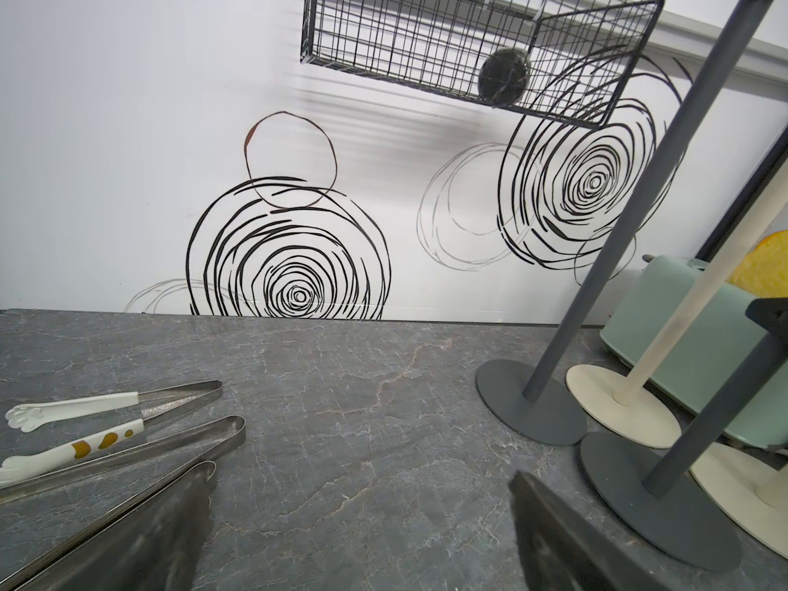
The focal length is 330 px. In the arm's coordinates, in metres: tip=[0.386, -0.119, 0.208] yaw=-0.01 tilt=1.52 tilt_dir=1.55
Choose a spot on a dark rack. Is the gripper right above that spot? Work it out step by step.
Dark rack: pixel (420, 44)
Going straight down, the gripper lands: below the picture
Offset right in the picture ~ 0.050 m
Offset up in the picture ~ 0.419 m
Picture right, in the arm's axes = (cos(yaw), sin(yaw)) = (cos(-0.01), sin(-0.01)) = (1.000, -0.010)
Picture up, in the arm's axes = (-sin(yaw), cos(yaw)) = (0.010, 1.000)
Move = offset right * picture right + offset up * picture up = 0.050 * (1.000, -0.010) + 0.419 * (0.010, 1.000) = (0.054, 0.418) m
New position = tip + move = (0.386, -0.119) + (0.054, 0.418) = (0.440, 0.299) m
Distance to move = sqrt(0.054**2 + 0.418**2) = 0.421 m
Lined up (within 0.02 m)? 0.421 >= 0.02, so no
